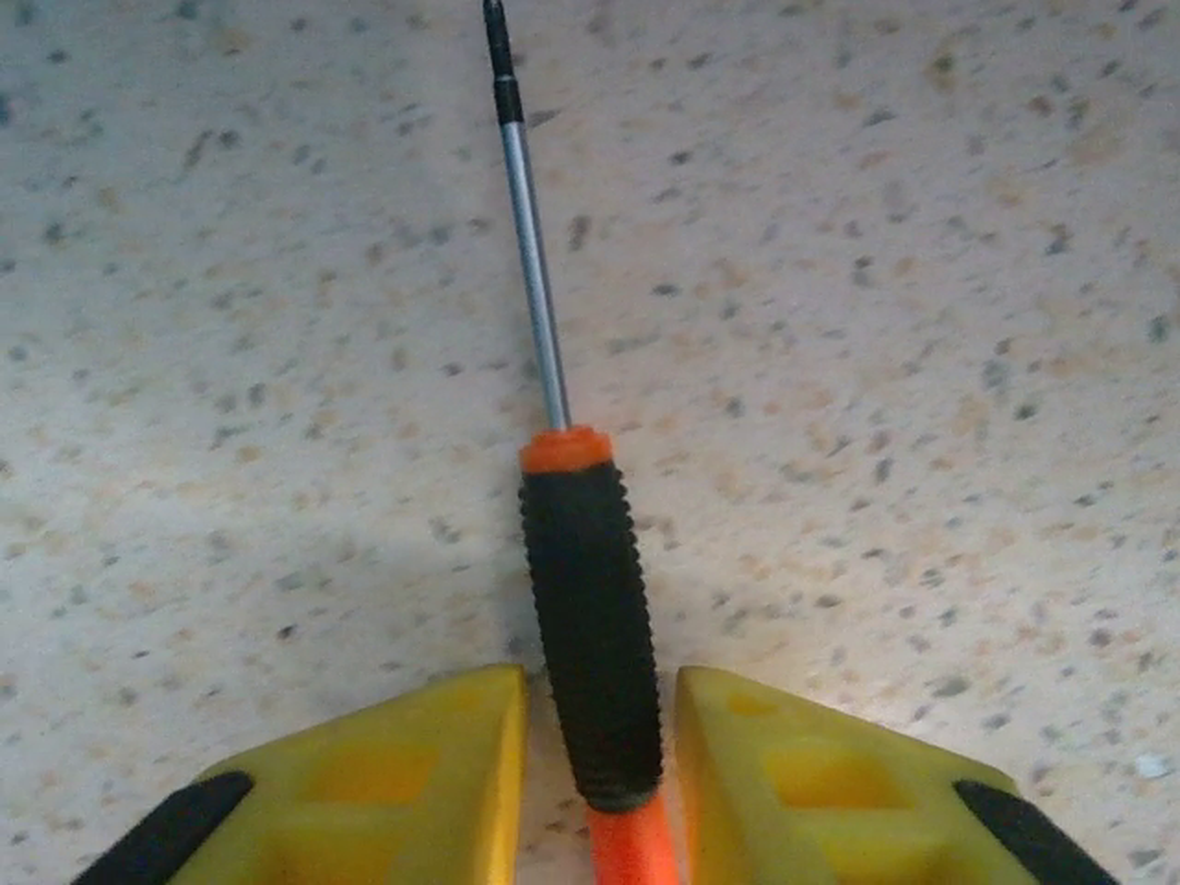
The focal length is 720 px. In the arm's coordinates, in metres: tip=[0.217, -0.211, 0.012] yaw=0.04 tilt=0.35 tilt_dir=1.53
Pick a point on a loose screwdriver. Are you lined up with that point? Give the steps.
Loose screwdriver: pixel (587, 627)
Going straight down, the gripper lands at: (599, 705)
Gap right in the image ≈ -0.001 m
Gap up in the image ≈ 0.015 m
Image right, in the arm's axes = (cos(yaw), sin(yaw)) = (cos(0.04), sin(0.04)) = (0.999, 0.040)
Image up, in the arm's axes = (-sin(yaw), cos(yaw)) = (-0.040, 0.999)
Move = gap right × image right + gap up × image up = -0.001 × (0.999, 0.040) + 0.015 × (-0.040, 0.999) = (-0.002, 0.015) m
Target = tip + move = (0.217, -0.211) + (-0.002, 0.015) = (0.215, -0.196) m
Distance to move = √((-0.002)² + 0.015²) = 0.015 m
Lined up (within 0.02 m)? 0.015 < 0.02, so yes
